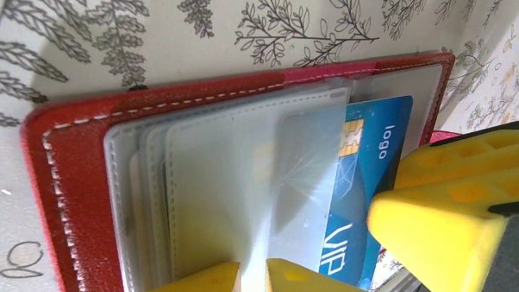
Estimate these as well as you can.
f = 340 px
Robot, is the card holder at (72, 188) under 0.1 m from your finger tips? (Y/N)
Y
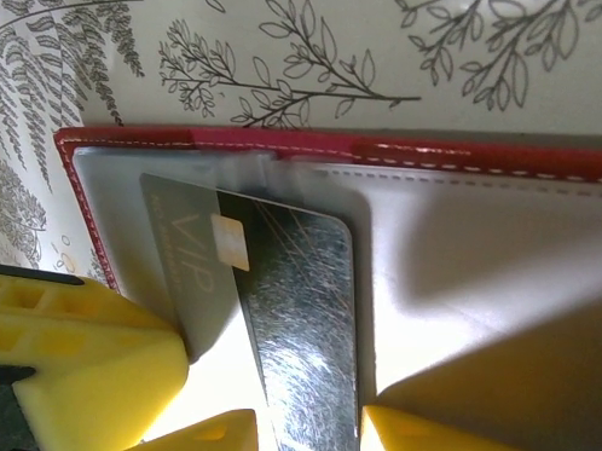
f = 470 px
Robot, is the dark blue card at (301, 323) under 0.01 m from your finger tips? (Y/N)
N
